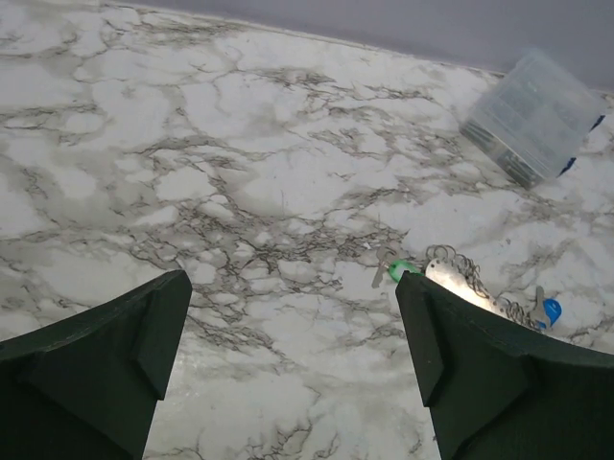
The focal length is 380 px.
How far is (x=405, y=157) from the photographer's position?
469 mm

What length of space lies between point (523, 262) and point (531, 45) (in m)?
0.338

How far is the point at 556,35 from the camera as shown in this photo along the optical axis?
1.759ft

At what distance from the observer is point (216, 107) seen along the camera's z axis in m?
0.435

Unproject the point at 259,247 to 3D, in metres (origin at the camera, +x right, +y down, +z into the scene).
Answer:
(-0.051, 0.013, 0.379)

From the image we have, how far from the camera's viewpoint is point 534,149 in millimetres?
474

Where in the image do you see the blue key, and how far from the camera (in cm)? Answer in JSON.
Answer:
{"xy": [551, 310], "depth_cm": 42.6}

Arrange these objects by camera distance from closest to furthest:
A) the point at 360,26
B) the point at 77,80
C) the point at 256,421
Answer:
the point at 256,421
the point at 77,80
the point at 360,26

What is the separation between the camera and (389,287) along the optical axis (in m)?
0.394

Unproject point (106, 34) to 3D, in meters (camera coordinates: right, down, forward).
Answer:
(-0.244, -0.239, 0.443)

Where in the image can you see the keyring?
(462, 284)

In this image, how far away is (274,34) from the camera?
505 mm

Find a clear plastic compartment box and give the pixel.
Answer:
(535, 115)

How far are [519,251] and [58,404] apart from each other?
0.484 metres

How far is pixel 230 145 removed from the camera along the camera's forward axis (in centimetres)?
42.0

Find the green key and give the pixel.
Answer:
(402, 269)

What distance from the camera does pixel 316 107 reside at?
1.540 ft

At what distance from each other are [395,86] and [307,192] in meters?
0.222

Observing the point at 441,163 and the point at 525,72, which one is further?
the point at 525,72

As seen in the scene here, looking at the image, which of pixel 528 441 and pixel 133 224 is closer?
pixel 528 441

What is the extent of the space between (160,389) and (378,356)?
0.274 metres
